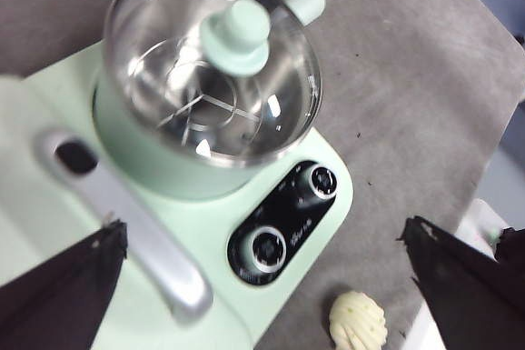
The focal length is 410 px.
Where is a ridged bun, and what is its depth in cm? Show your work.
Location: (359, 320)
Edge pixels: (329, 320), (385, 320)
Size in the image = 385 - 329 = 56 px
Real size ≈ 5.3 cm
Depth = focal length · real size / size in the image = 410 · 5.3 / 56 = 38.8 cm
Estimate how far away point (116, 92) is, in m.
0.246
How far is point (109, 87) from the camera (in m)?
0.256
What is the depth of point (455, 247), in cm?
9.8
